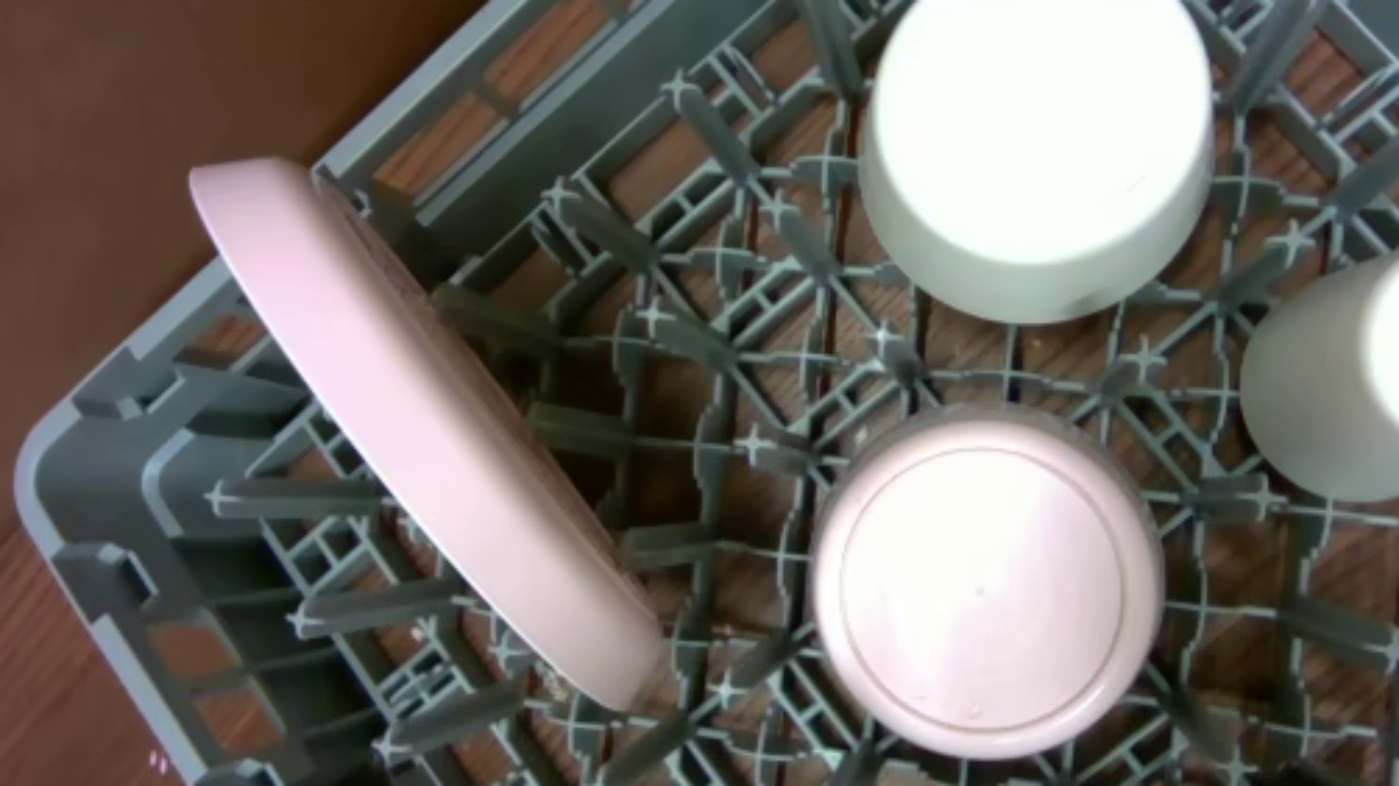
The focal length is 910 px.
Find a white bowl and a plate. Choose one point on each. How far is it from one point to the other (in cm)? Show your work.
White bowl: pixel (1029, 129), depth: about 26.5 cm
Plate: pixel (422, 433), depth: about 18.4 cm
Difference in the image plane: about 17.0 cm
Depth difference = 26.5 - 18.4 = 8.1 cm
Distance = sqrt(difference in the image plane^2 + depth difference^2) = sqrt(17.0^2 + 8.1^2) = 18.8 cm
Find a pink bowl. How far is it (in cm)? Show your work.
Position in the image: (990, 589)
Opposite edges: (986, 405), (986, 759)
Size in the image = 759 - 405 = 354 px
Real size: about 10.4 cm
Depth = focal length * real size / size in the image = 910 * 10.4 / 354 = 26.7 cm
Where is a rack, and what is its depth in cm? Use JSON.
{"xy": [137, 533], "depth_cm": 33.8}
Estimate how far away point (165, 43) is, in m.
0.318
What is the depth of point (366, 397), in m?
0.180
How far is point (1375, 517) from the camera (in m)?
0.323
